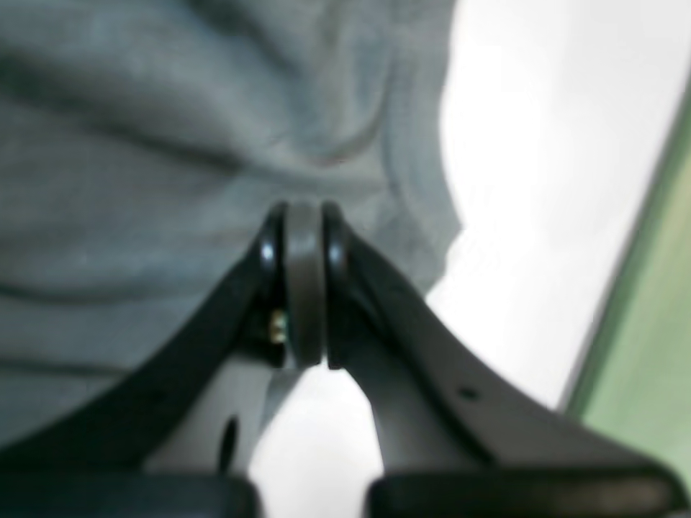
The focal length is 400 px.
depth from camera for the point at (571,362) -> 24.6 centimeters.
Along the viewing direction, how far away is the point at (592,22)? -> 20.6 centimeters.
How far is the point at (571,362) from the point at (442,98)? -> 17.6 centimeters.
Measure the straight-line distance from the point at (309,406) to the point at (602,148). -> 20.5 centimeters.
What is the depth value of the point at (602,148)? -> 22.3 centimeters.
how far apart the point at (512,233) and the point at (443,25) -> 10.4 centimeters.
